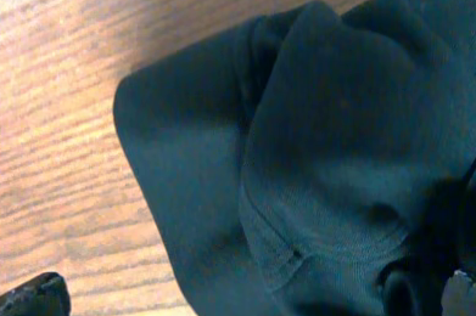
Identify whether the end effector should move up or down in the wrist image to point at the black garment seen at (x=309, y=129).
Up

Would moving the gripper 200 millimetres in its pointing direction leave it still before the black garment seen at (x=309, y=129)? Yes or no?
No

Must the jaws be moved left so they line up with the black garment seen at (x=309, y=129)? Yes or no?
No

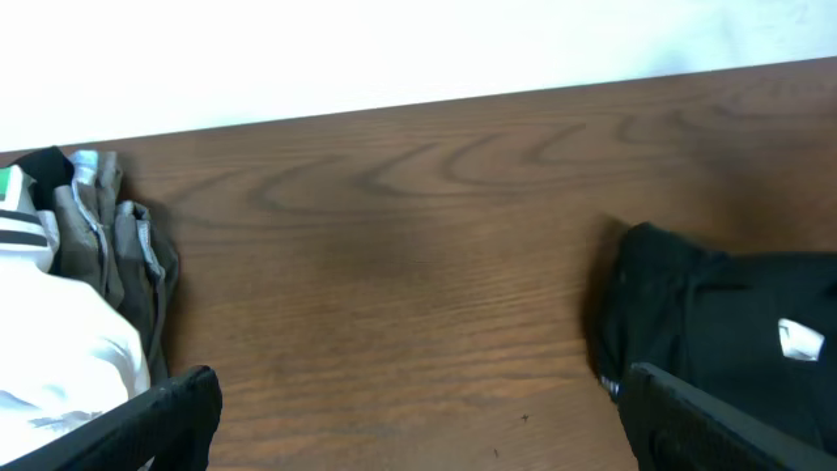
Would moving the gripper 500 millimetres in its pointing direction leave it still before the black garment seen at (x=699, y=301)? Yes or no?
No

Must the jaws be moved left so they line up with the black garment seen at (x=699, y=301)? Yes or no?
No

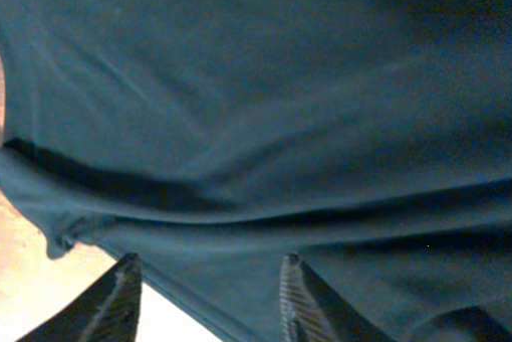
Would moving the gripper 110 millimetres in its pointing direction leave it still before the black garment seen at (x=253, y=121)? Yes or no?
Yes

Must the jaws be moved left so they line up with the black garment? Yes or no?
No

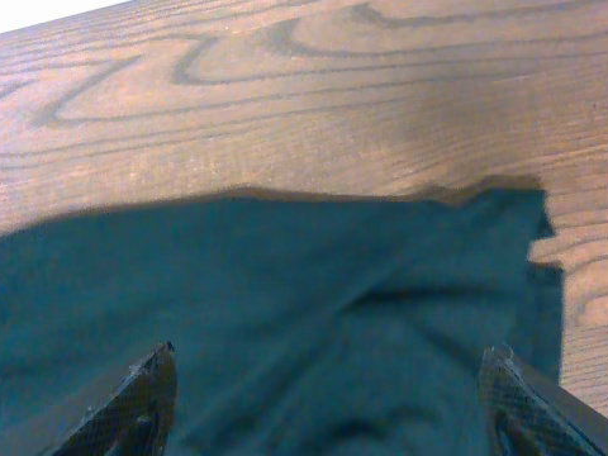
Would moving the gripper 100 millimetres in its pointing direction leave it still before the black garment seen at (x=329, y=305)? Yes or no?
Yes

